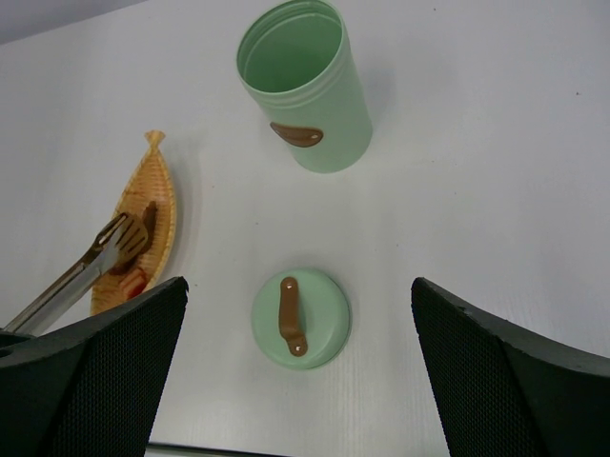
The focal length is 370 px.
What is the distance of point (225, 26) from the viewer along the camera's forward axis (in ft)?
1.924

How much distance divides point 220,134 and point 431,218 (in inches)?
12.08

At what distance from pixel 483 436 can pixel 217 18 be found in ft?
2.199

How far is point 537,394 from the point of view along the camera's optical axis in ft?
0.221

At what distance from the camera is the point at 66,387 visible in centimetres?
7.6

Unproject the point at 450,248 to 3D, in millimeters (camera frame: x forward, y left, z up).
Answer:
(384, -150, -18)

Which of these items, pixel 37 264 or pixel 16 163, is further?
pixel 16 163

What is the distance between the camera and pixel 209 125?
0.535 meters

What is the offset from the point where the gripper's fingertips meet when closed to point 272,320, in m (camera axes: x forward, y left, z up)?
(0.245, 0.031, -0.073)

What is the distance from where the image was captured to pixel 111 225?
1.455 feet

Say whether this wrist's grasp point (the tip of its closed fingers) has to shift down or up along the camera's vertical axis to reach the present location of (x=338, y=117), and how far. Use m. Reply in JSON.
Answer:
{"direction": "up", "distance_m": 0.132}

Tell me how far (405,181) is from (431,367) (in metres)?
0.321

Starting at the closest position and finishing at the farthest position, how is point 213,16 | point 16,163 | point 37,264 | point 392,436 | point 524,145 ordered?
point 392,436 < point 524,145 < point 37,264 < point 213,16 < point 16,163

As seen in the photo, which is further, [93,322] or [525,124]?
[525,124]

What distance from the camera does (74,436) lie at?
0.080 m

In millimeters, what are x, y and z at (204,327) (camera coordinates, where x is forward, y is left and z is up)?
(442, 119, -114)

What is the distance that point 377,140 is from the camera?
446 mm

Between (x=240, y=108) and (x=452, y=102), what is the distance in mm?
279

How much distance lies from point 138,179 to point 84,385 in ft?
1.513

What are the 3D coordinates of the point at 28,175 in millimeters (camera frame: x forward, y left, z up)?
(625, 469, 95)

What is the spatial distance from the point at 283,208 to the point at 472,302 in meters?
0.233

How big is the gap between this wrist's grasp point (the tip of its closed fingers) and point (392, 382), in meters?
0.265

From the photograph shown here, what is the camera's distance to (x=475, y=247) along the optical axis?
0.377 m

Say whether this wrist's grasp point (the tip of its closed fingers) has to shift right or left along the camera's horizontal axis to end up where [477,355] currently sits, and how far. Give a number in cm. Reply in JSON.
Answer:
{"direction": "right", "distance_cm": 4.6}

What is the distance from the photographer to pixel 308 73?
16.45 inches

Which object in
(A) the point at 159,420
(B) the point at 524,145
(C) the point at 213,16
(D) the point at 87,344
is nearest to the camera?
(D) the point at 87,344

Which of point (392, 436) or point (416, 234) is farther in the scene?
point (416, 234)
